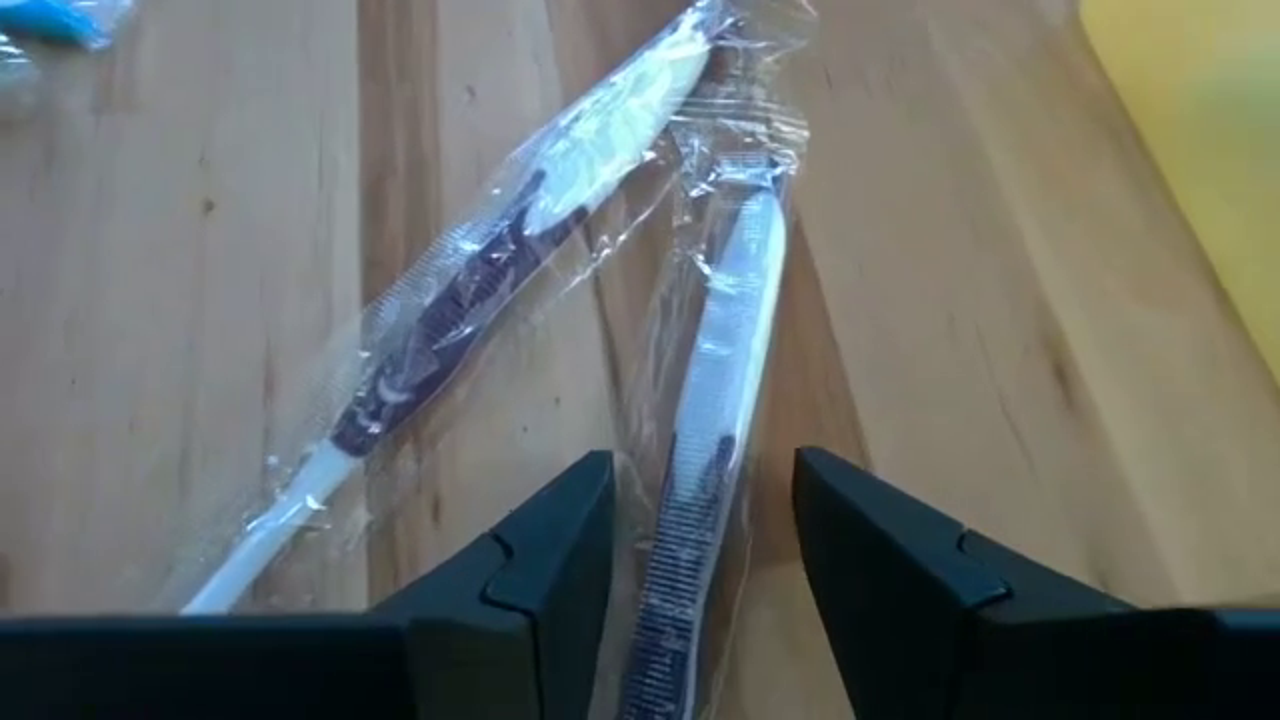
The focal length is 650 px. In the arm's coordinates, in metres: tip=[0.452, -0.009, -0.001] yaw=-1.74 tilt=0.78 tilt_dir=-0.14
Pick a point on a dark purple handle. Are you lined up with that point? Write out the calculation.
Dark purple handle: pixel (451, 321)
Spot straight below the gripper: (714, 471)
Offset right in the picture ≈ -0.047 m
Offset up in the picture ≈ 0.027 m
Picture right, in the arm's axes = (cos(yaw), sin(yaw)) = (cos(-1.74), sin(-1.74)) = (-0.168, -0.986)
Picture up, in the arm's axes = (-sin(yaw), cos(yaw)) = (0.986, -0.168)
Move = offset right · picture right + offset up · picture up = -0.047 · (-0.168, -0.986) + 0.027 · (0.986, -0.168) = (0.035, 0.042) m
New position = tip + move = (0.452, -0.009) + (0.035, 0.042) = (0.487, 0.033) m
Length of the move = √(0.035² + 0.042²) = 0.055 m
Lined up (within 0.02 m)? 0.055 ≥ 0.02, so no
